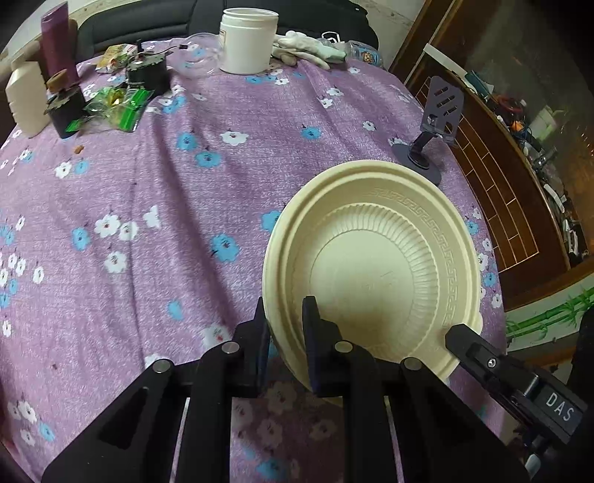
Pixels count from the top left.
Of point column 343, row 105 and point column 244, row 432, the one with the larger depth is point column 343, row 105.
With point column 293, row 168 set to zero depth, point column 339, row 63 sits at 0.140 meters.
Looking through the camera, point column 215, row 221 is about 0.175 meters away.
